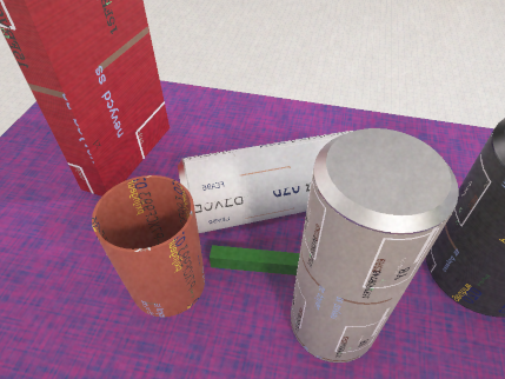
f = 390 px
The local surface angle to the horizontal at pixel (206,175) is 18°.
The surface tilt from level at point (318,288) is 90°.
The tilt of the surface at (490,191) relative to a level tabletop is 90°.
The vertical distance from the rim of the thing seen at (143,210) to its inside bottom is 2.9 in.
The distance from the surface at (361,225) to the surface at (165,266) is 4.4 in.
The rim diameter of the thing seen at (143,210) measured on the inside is 1.9 in.
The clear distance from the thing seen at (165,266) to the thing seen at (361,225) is 2.2 in.
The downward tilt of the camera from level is 47°.
